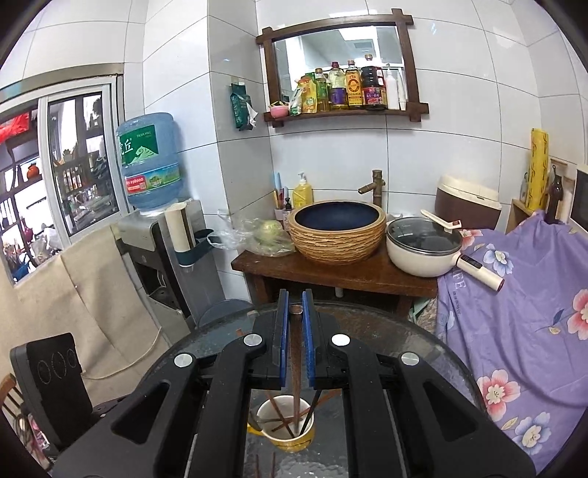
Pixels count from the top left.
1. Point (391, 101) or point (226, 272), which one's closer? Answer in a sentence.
That's point (391, 101).
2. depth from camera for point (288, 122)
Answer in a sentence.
The depth is 41.0 inches.
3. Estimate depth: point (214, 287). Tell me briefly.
42.5 inches, roughly.
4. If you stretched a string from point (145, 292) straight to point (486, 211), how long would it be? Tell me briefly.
~62.6 inches
